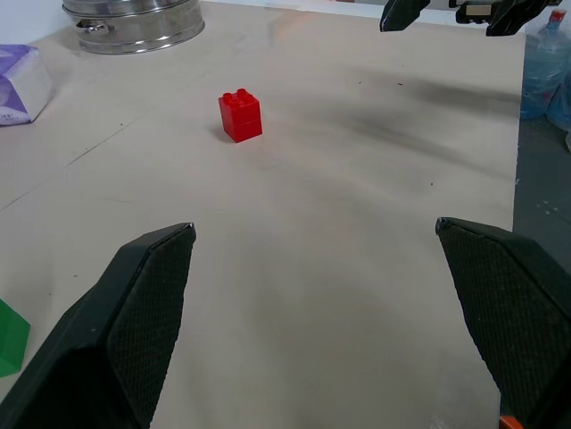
Would you need to subtract from the green cube at x=14, y=328's x-coordinate to reach the centre's x?

no

To focus on the red cube at x=241, y=106 instead of the green cube at x=14, y=328, should a photographer set the lens farther or nearer?

farther

If the green cube at x=14, y=328 were pushed directly away from the centre of the photo, which way would it move in the image, right or left?

left

